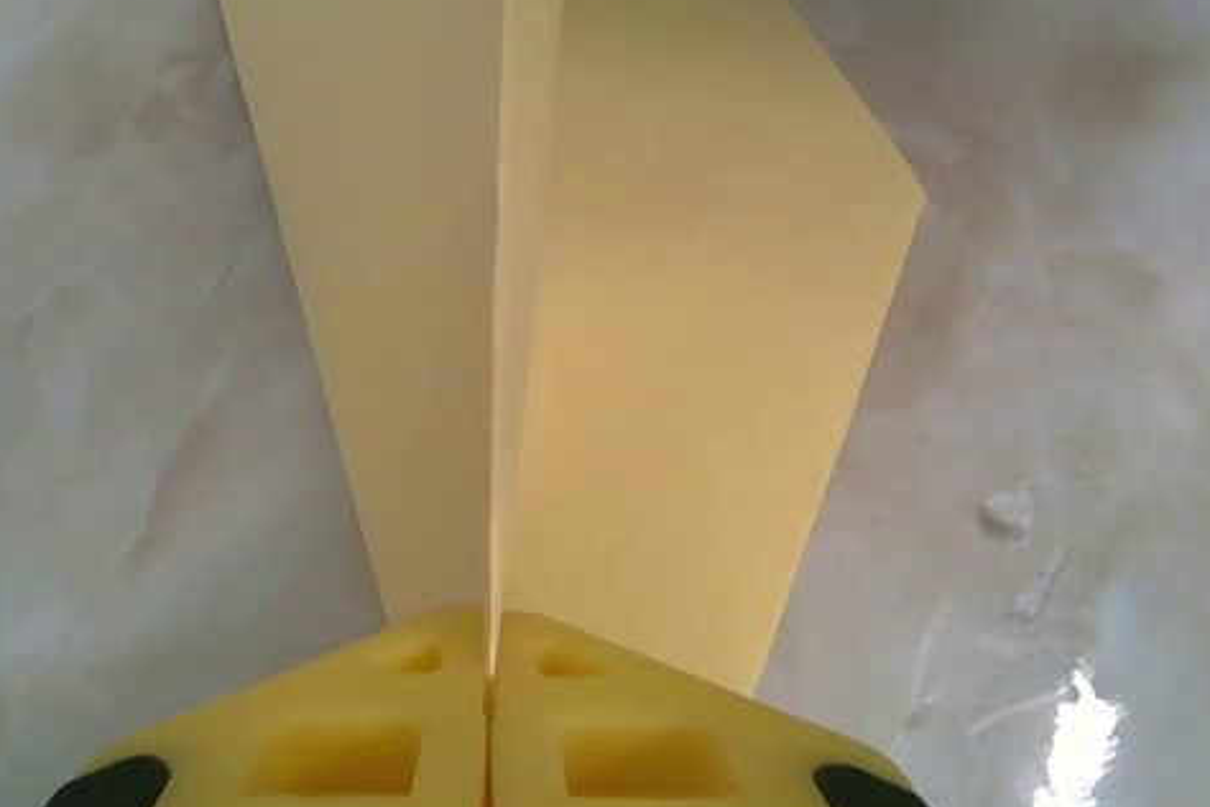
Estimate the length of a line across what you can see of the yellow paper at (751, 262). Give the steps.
Actual size ~ 5.3 cm
Opposite edges: (550, 242), (896, 277)
Size in the image = sqrt((896 - 550)**2 + (277 - 242)**2) = 348 px
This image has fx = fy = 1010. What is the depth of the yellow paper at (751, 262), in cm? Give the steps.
Distance = focal length * actual size / size in the image = 1010 * 5.3 / 348 = 15.4 cm
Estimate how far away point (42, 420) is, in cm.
13.5
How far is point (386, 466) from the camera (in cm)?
13.3
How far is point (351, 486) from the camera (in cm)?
13.3
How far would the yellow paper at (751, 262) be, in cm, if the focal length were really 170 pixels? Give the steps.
Distance = focal length * actual size / size in the image = 170 * 5.3 / 348 = 2.6 cm
